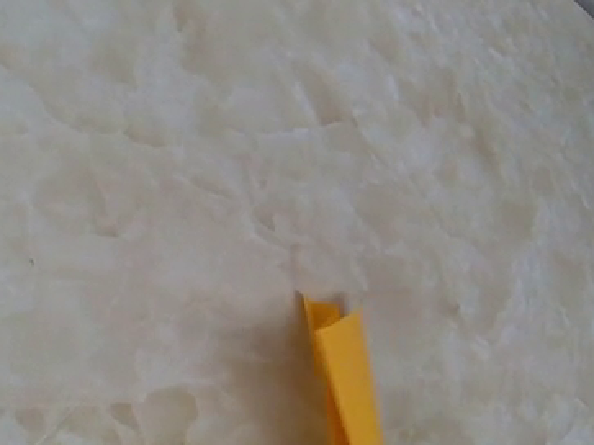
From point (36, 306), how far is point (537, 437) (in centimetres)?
35.2

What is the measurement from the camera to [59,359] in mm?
219

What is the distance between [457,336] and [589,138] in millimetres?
307

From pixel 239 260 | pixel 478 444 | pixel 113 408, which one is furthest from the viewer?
pixel 478 444

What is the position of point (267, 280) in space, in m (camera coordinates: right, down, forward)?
(-0.014, 0.027, 0.300)

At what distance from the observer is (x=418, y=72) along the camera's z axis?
43.6 centimetres

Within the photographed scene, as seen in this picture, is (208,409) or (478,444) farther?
(478,444)

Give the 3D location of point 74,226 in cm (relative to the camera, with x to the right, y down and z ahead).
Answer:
(-8.4, 0.1, 23.5)

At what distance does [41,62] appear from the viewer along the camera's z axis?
9.48 inches

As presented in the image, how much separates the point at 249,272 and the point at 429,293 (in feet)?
0.45

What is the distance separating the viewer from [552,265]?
51.1 cm

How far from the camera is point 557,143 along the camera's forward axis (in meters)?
0.57

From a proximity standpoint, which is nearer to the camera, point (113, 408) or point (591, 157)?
point (113, 408)

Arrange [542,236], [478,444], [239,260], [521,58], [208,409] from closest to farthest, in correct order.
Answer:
[208,409]
[239,260]
[478,444]
[542,236]
[521,58]

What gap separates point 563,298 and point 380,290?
0.714ft

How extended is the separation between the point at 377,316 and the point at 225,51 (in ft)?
0.52

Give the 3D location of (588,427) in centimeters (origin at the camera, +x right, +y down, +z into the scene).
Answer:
(20.9, 15.0, 49.5)

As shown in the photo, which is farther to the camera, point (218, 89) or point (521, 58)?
point (521, 58)

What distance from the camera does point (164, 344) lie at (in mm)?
252

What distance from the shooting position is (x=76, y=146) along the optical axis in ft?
0.80

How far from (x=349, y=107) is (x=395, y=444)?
184 mm

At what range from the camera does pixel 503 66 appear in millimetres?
528

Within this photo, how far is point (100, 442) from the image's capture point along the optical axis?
22.3cm
